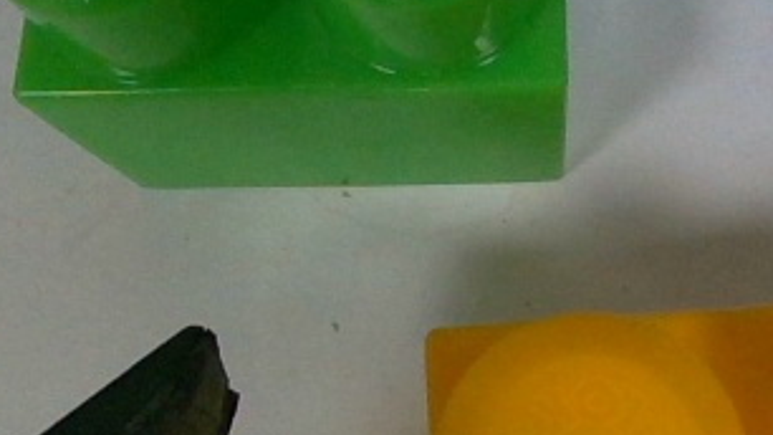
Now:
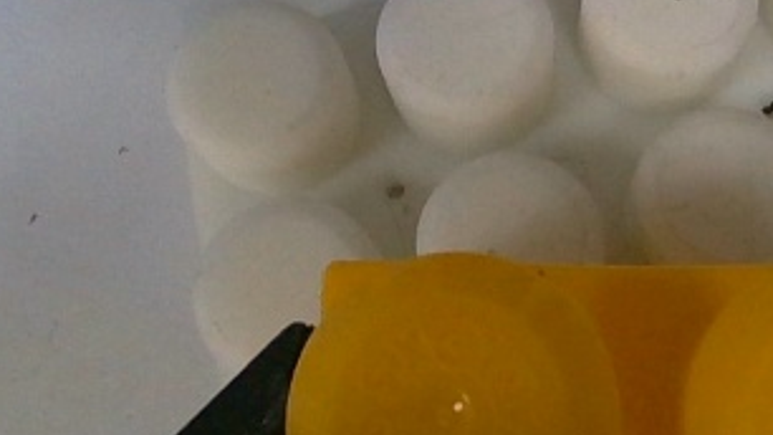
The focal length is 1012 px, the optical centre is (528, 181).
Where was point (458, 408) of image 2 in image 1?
moved
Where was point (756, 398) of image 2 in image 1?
moved
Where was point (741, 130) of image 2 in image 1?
out of view
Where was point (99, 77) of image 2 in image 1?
out of view
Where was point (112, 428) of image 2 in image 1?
out of view
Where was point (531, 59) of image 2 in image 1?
out of view
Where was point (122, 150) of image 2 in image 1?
out of view
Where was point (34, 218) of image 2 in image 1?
out of view
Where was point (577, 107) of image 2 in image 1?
out of view
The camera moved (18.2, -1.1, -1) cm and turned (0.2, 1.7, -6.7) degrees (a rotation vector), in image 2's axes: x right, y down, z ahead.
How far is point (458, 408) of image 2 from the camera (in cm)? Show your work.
Match in image 1: it moved, so can't triangulate
Estimated depth ≈ 7.5 cm
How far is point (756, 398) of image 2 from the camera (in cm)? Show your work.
Match in image 1: it moved, so can't triangulate
Estimated depth ≈ 7.5 cm
